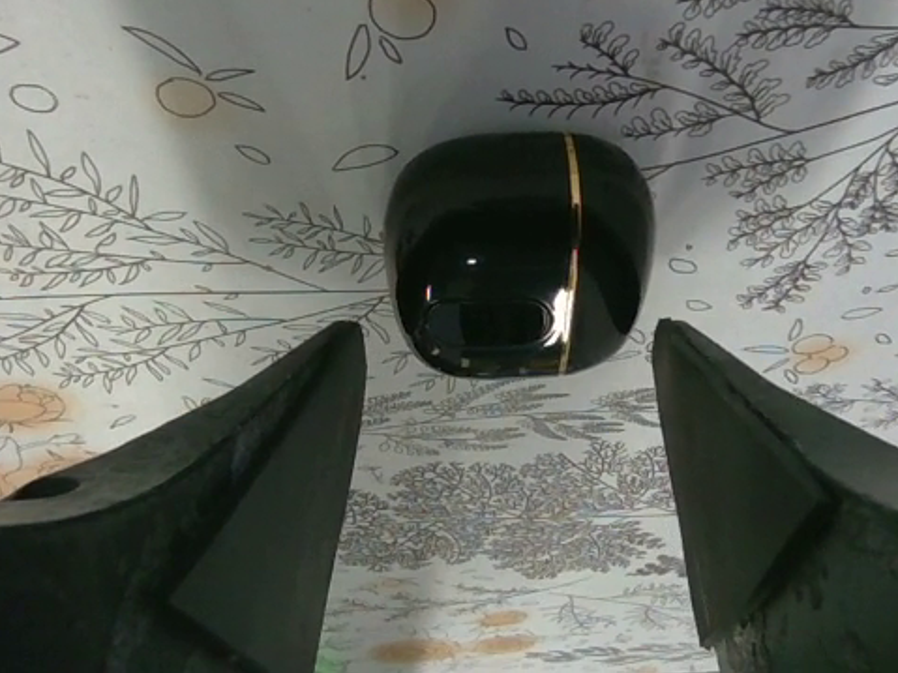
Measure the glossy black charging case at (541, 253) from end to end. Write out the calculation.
Real size: about 4.3 cm
Edge pixels: (388, 260), (652, 248)
Apparent size = sqrt((652 - 388)^2 + (260 - 248)^2) = 264 px
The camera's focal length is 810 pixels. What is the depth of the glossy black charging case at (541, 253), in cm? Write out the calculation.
Distance = focal length * real size / apparent size = 810 * 4.3 / 264 = 13.2 cm
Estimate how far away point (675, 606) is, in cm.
34.4
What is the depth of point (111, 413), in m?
0.19
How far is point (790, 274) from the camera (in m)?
0.17
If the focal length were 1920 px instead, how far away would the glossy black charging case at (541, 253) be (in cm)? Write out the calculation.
Distance = focal length * real size / apparent size = 1920 * 4.3 / 264 = 31.3 cm
